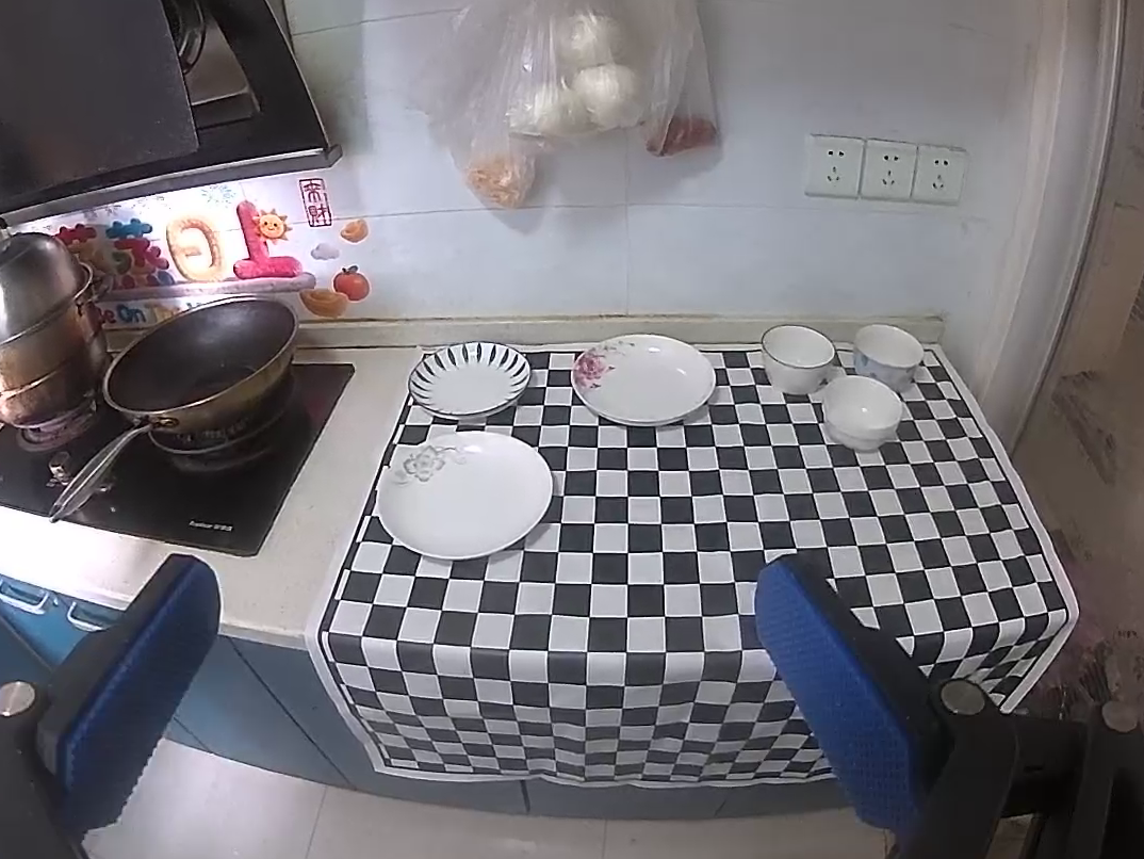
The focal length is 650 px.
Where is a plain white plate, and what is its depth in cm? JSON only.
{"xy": [466, 496], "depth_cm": 79.8}
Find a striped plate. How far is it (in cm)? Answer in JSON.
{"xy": [471, 381], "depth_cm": 99.6}
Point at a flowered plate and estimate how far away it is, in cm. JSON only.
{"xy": [643, 378], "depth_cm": 94.9}
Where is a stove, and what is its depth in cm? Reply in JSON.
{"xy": [162, 464], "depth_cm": 91.0}
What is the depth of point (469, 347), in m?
1.069
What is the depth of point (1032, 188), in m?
0.645
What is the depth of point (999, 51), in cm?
63.4
